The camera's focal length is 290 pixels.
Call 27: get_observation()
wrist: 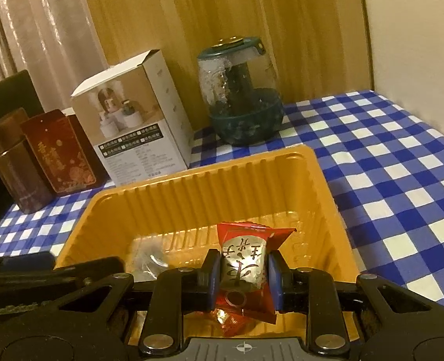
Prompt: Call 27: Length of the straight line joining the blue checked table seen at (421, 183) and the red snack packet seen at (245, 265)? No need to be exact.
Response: Around 27 cm.

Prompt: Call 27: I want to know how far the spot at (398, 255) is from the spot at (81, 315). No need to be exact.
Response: Around 26 cm.

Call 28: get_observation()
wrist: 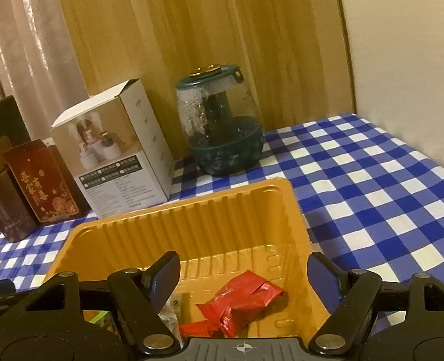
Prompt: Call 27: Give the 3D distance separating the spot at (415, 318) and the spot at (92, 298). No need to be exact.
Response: Around 9 cm.

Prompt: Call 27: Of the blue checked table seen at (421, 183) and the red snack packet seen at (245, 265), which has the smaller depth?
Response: The red snack packet.

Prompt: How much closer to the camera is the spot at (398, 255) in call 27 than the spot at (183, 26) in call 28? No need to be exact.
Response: 23 cm.

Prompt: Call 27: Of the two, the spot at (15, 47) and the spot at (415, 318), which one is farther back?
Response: The spot at (15, 47).

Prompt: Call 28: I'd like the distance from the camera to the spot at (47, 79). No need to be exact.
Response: Around 121 cm.

